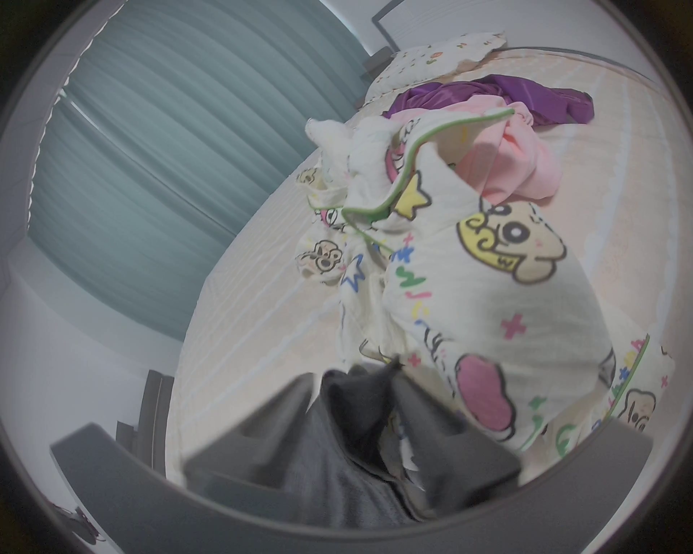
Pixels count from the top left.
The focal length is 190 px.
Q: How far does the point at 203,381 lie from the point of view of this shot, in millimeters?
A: I'd estimate 355 mm.
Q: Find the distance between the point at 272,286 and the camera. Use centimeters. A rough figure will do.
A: Its depth is about 33 cm.
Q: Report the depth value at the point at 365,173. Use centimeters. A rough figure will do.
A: Its depth is about 10 cm.
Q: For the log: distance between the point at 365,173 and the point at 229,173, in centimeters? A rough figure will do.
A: approx 146 cm
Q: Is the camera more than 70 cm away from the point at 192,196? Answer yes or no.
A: yes
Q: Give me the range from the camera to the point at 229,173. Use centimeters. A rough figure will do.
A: Around 109 cm.
